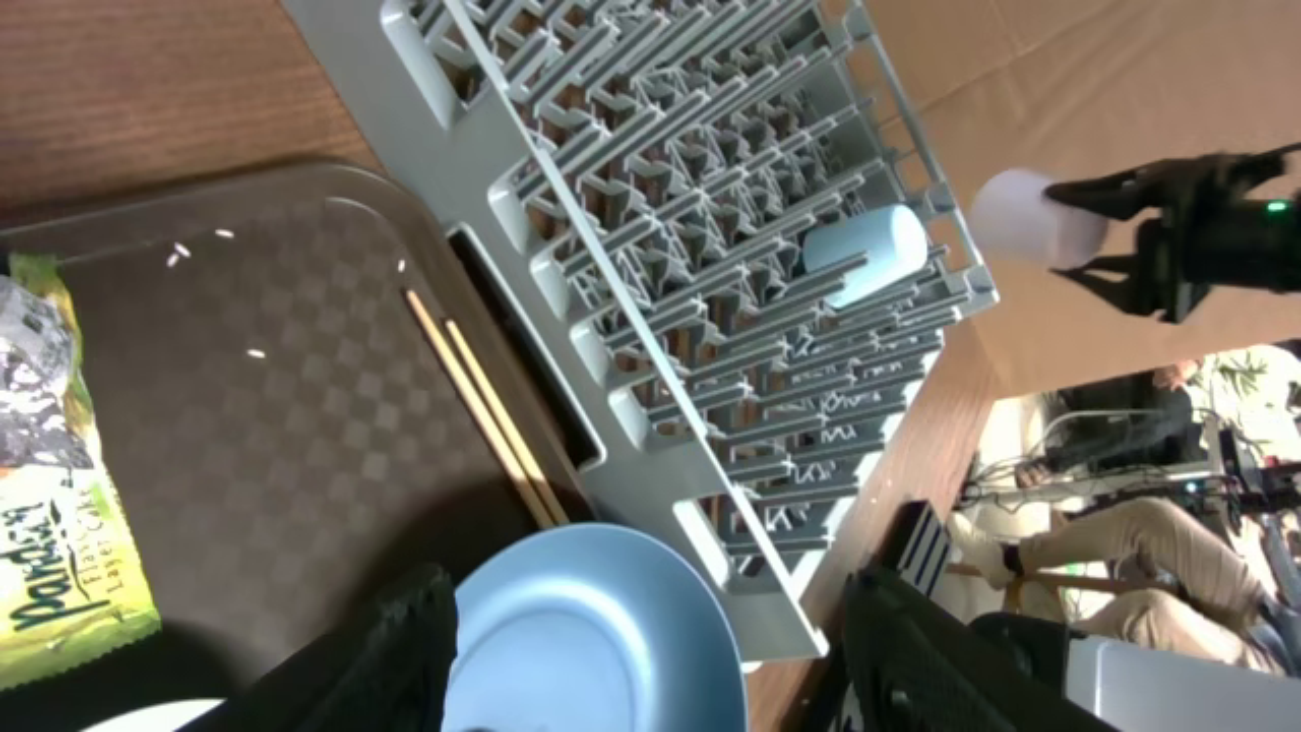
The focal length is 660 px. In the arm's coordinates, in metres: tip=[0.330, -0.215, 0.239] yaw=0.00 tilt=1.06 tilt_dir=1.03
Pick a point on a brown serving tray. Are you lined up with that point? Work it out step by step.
Brown serving tray: pixel (305, 468)
Spot straight below the gripper: (244, 619)
Gap right in the image ≈ 0.011 m
Gap up in the image ≈ 0.063 m
Image right, in the arm's axes = (cos(yaw), sin(yaw)) = (cos(0.00), sin(0.00)) = (1.000, 0.000)
Image up, in the arm's axes = (-sin(yaw), cos(yaw)) = (0.000, 1.000)
Move = gap right * image right + gap up * image up = 0.011 * (1.000, 0.000) + 0.063 * (0.000, 1.000) = (0.011, 0.063) m
Target = tip + move = (0.330, -0.215) + (0.011, 0.063) = (0.341, -0.152) m
Distance to move = sqrt(0.011^2 + 0.063^2) = 0.064 m
Lined up (within 0.02 m)? 0.064 >= 0.02, so no
